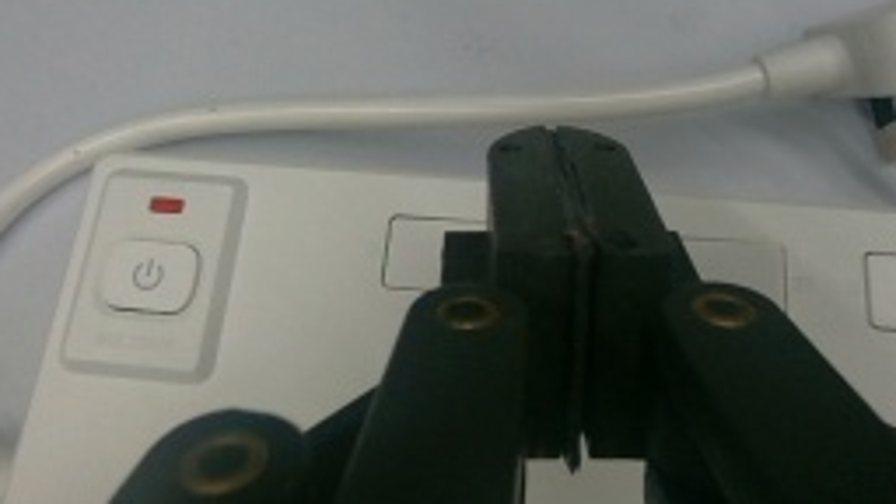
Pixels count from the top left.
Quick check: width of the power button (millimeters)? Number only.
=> 18
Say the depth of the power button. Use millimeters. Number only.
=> 143
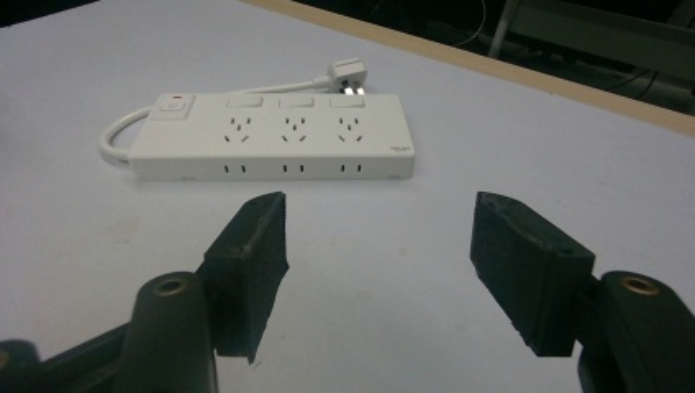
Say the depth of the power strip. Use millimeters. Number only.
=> 274
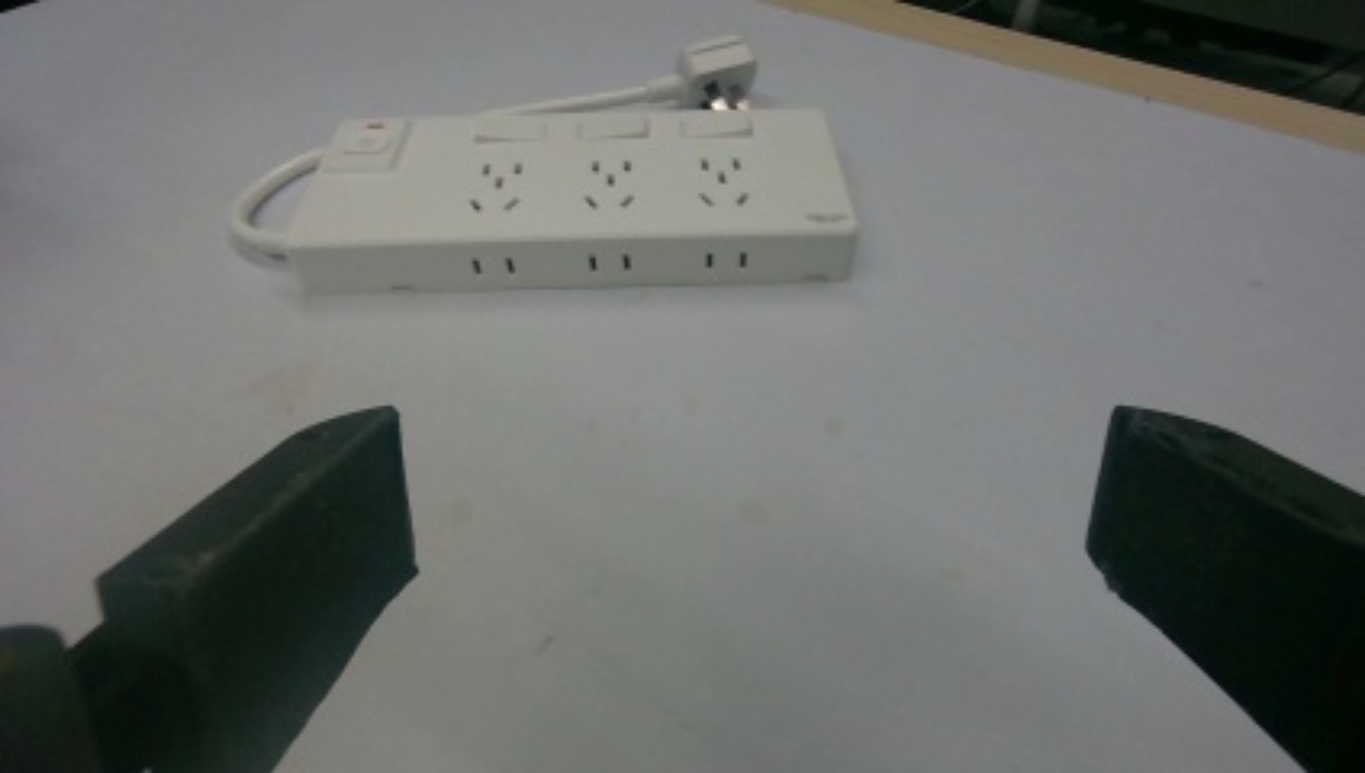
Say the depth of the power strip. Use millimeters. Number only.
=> 267
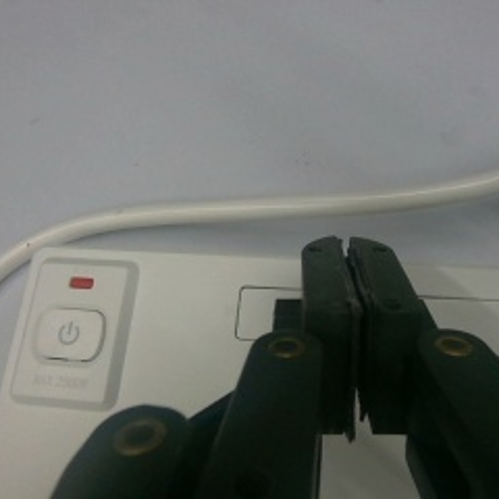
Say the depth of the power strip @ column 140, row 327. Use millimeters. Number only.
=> 119
